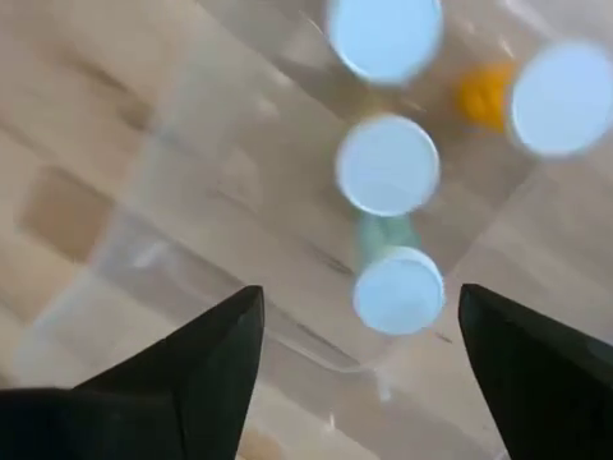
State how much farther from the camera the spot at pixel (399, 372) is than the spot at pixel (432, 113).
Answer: 46 millimeters
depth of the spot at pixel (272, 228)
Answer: 187 millimeters
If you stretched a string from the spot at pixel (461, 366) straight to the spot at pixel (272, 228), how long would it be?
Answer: 116 millimeters
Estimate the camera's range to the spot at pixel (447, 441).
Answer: 220 millimeters
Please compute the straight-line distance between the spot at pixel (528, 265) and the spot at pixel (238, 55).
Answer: 152 millimeters
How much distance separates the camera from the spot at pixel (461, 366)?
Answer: 202 millimeters
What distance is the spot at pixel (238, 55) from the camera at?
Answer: 163 millimeters
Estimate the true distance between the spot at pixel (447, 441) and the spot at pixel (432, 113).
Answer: 174 millimeters
